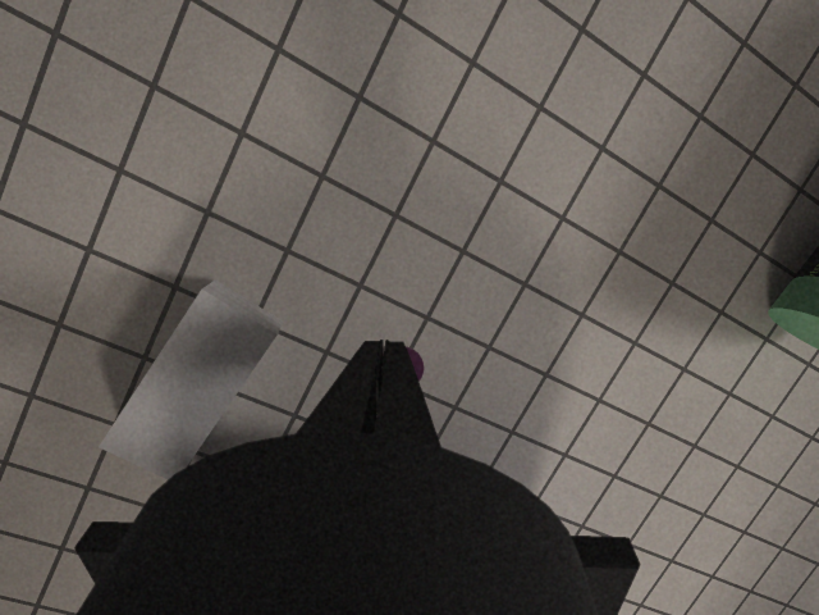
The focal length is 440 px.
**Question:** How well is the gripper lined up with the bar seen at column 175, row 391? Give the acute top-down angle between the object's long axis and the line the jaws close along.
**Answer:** 55 degrees

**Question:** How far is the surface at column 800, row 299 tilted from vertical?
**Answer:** 9 degrees

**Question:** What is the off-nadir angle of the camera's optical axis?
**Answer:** 17 degrees

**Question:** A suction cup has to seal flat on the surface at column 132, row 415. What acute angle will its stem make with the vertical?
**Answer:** 0 degrees

